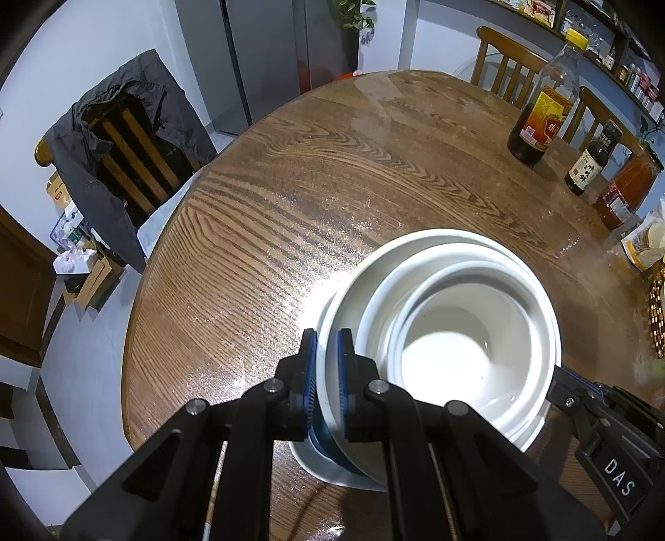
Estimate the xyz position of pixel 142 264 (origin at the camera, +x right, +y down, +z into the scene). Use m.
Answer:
(-0.629, -0.023, 0.666)

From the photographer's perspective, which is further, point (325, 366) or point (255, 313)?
point (255, 313)

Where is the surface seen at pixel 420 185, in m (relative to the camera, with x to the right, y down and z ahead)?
(0.094, -0.093, 0.253)

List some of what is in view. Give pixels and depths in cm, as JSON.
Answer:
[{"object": "plate", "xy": [333, 470], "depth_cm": 12.8}, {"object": "table", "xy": [291, 200], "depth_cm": 24.3}, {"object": "big bowl", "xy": [349, 300], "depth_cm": 11.7}]

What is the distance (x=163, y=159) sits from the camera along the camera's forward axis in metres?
0.623

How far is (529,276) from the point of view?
98mm

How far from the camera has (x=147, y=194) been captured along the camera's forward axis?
0.625 metres

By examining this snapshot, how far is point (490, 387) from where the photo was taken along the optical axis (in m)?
0.111

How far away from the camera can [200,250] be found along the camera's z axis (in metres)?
0.221

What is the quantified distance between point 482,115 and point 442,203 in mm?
279

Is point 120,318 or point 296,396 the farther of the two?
point 120,318

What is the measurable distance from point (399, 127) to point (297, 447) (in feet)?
1.209

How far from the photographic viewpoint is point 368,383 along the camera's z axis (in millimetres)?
79

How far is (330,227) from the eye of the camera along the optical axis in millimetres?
229

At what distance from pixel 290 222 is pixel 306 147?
0.112 m

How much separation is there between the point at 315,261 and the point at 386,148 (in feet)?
0.569

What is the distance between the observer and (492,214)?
23.9 cm

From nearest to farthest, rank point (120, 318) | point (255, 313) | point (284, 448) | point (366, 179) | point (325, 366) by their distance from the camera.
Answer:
point (325, 366)
point (284, 448)
point (255, 313)
point (366, 179)
point (120, 318)
